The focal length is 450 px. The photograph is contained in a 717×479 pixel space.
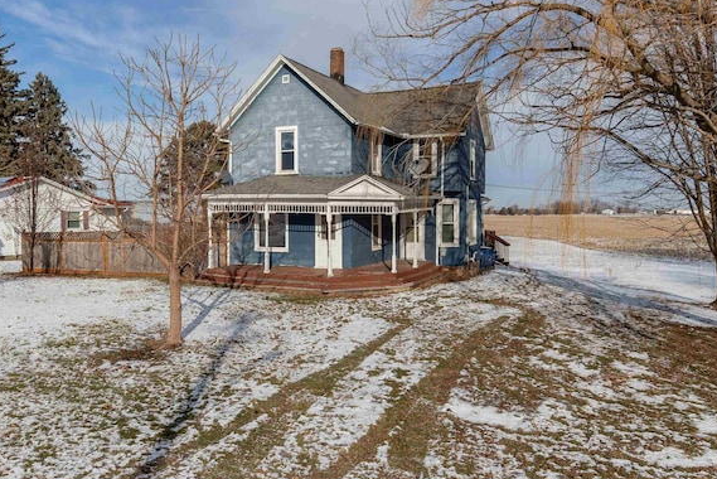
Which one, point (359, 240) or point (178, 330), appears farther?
point (359, 240)

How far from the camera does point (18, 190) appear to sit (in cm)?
1973

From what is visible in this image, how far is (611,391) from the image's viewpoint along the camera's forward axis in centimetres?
657

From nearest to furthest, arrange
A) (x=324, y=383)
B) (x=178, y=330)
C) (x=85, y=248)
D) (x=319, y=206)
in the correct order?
(x=324, y=383) → (x=178, y=330) → (x=319, y=206) → (x=85, y=248)

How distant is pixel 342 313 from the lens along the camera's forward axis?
11.2m

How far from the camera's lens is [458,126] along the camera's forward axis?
699cm

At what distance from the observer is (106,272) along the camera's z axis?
1724 cm

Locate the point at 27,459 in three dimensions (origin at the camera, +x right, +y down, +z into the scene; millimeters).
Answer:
(-3420, 2269, 4624)

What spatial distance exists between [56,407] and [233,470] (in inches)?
119

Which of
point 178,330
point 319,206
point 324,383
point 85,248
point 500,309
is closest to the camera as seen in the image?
point 324,383

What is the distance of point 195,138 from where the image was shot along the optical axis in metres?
8.88

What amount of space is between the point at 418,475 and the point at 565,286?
549 inches

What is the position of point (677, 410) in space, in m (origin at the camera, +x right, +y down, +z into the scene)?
(4.21, 2.26, 5.94)

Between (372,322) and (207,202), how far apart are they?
803cm

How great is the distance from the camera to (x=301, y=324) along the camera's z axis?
10.2 metres

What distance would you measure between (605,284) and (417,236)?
8.20m

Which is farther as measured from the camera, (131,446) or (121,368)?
(121,368)

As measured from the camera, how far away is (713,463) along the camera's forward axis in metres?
4.62

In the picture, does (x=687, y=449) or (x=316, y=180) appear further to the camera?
(x=316, y=180)

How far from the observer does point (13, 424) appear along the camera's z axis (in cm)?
537

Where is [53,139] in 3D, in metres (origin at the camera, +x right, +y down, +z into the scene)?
(-28.22, -9.27, 41.68)

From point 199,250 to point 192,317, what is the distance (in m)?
5.87

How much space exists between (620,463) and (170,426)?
16.5ft
